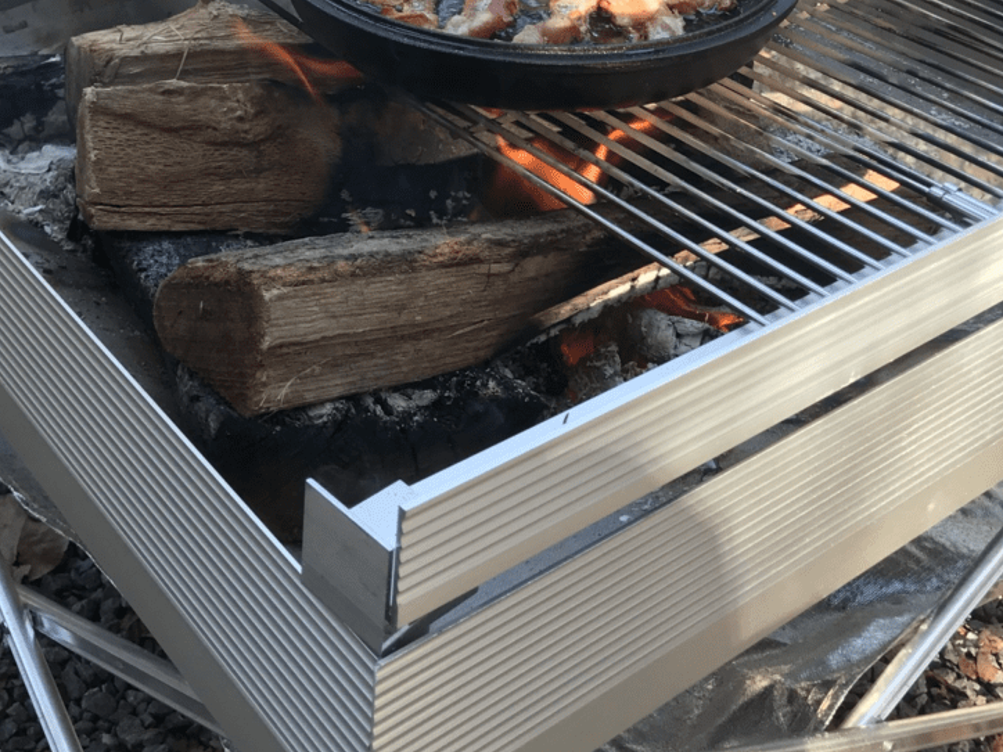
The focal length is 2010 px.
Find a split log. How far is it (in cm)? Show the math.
Position in the image: (371, 305)
Opposite edges: (164, 344), (624, 258)
Size in the image = sqrt((624 - 164)^2 + (344 - 258)^2) = 468 px
Actual size ≈ 23.6 cm
Depth = focal length * actual size / size in the image = 2010 * 23.6 / 468 = 101.4 cm
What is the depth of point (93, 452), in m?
0.892
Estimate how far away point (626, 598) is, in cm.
84.6
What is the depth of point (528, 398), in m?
1.071
